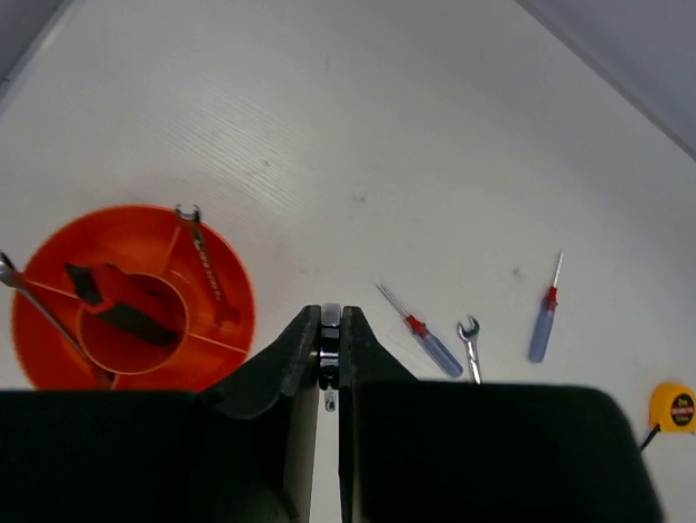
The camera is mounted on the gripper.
Question: Which of pixel x=661, y=43 and the tub at x=48, y=360 is at the front, depth-wise?
Answer: tub at x=48, y=360

Question: In this image, is pixel x=626, y=316 over 30 cm away from the camera? True or false?
Answer: True.

Question: Is it pixel x=307, y=332 or pixel x=177, y=203 that's farther from the camera?
Answer: pixel x=177, y=203

Question: Which one is deeper in the image, pixel x=486, y=54 or pixel x=148, y=439?
Answer: pixel x=486, y=54

Question: Give the depth of pixel x=350, y=211 relative to the camera. In centimetres, please. Round it. Just the number.
Answer: 42

